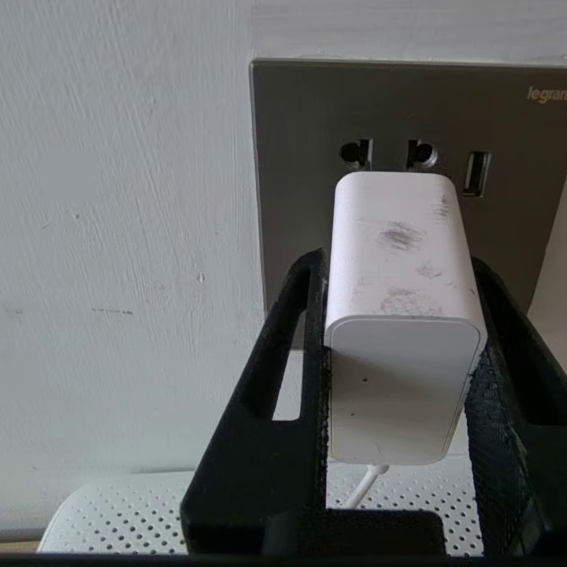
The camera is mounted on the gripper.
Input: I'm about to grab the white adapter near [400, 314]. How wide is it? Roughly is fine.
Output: around 3 centimetres
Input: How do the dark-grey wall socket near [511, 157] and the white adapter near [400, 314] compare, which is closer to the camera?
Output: the white adapter
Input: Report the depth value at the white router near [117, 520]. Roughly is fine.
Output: around 19 centimetres
